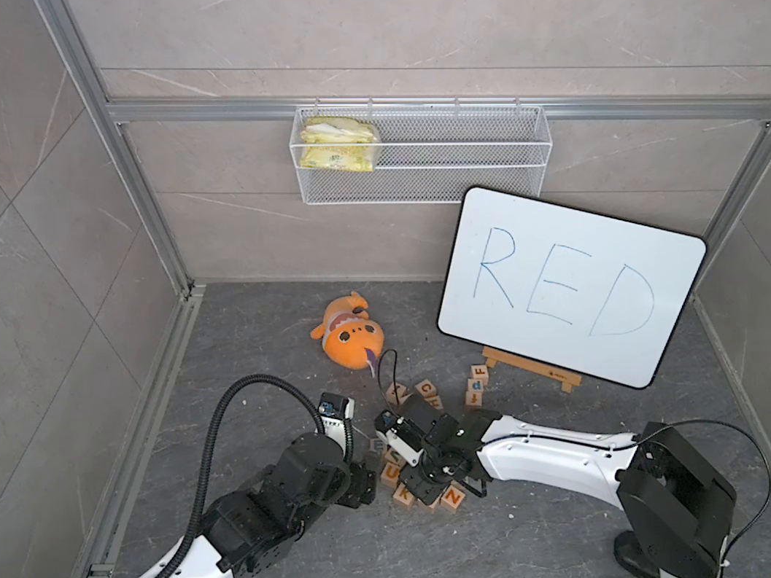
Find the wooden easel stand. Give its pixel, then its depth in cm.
(568, 380), 101.0 cm
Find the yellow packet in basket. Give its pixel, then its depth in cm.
(344, 145), 89.4 cm
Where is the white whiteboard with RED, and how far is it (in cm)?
(528, 278), 97.3 cm
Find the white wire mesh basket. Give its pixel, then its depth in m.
(370, 151), 0.894 m
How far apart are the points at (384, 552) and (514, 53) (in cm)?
83.8
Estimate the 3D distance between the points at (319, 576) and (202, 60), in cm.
86.0
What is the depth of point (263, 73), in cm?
90.3
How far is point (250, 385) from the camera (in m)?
0.608
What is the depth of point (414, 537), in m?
0.865
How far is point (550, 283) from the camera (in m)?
0.971
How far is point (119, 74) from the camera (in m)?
0.908
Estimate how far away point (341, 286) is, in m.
1.226
